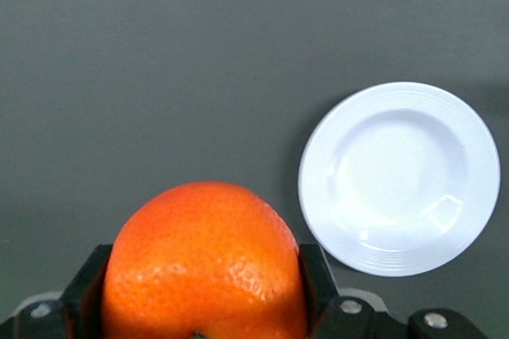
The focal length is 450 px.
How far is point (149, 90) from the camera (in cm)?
51.2
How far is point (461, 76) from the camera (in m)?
0.51
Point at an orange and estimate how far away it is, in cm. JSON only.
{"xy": [204, 306], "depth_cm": 12.9}
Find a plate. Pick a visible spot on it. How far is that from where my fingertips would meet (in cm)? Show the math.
Where the fingertips would meet: pixel (209, 283), depth ≈ 16.4 cm
Plate: pixel (399, 173), depth ≈ 51.5 cm
Forward = object depth - fingertip depth = 51.5 - 16.4 = 35.1 cm
Right of the fingertips ≈ 19.7 cm
Down from the fingertips ≈ 0.6 cm
Total distance = sqrt(forward^2 + right^2 + down^2) = sqrt(35.1^2 + 19.7^2 + 0.6^2) = 40.3 cm
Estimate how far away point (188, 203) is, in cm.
15.0
